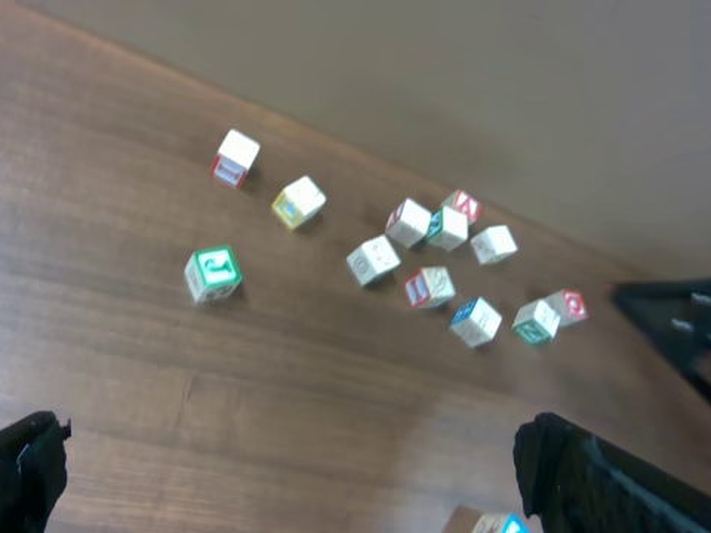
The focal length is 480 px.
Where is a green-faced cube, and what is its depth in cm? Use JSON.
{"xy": [212, 271], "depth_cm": 34.8}
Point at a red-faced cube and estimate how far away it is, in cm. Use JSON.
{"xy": [237, 150], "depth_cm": 40.8}
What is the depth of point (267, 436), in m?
0.34
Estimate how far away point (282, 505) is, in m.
0.33
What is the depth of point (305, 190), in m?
0.42
